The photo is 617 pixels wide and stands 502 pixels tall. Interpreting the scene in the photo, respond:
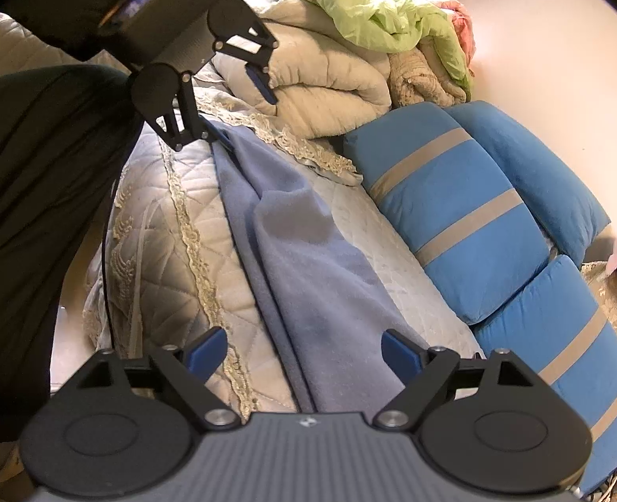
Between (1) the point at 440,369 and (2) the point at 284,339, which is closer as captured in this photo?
(1) the point at 440,369

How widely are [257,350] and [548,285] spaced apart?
65.5cm

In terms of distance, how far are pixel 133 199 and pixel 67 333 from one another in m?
0.34

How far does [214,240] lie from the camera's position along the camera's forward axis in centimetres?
23.1

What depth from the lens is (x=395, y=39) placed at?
547 mm

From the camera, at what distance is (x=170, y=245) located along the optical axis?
21.7cm

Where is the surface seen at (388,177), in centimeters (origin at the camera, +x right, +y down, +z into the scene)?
(20.1, -18.5, 69.8)

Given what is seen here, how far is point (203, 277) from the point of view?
0.20 meters

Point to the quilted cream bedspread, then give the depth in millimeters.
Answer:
[169,231], 225 millimeters

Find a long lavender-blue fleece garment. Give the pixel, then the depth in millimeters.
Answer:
(308, 279), 240 millimeters

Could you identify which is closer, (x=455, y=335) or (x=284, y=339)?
(x=284, y=339)

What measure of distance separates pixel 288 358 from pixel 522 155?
0.86 metres

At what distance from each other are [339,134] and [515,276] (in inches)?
22.04

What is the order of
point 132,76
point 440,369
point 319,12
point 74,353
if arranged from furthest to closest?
point 319,12
point 74,353
point 132,76
point 440,369

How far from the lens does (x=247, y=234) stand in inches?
9.62

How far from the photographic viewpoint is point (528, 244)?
55.6 cm

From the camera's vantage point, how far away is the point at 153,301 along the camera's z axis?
0.20 metres

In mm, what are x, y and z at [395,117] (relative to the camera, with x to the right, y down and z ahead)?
(241, -369, 727)

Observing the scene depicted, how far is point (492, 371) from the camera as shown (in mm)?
72
